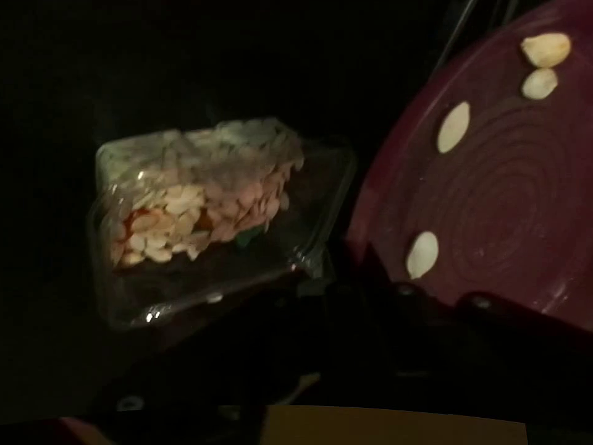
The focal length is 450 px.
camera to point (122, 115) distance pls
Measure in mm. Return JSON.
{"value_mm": 270}
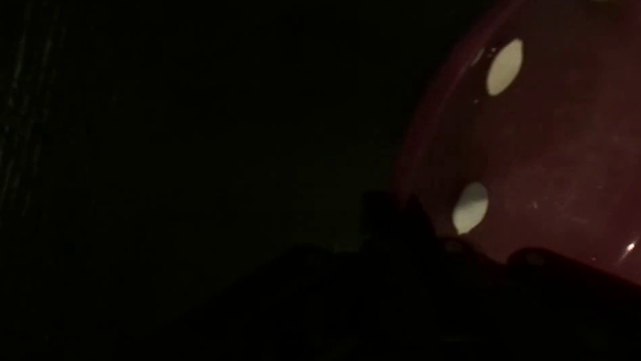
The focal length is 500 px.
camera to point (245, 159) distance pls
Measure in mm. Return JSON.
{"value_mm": 262}
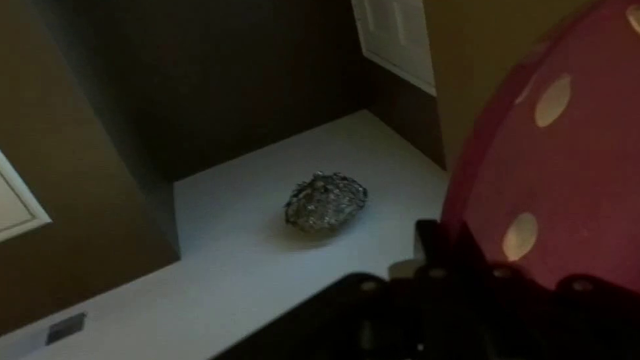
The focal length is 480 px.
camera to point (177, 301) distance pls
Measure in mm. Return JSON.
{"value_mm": 1270}
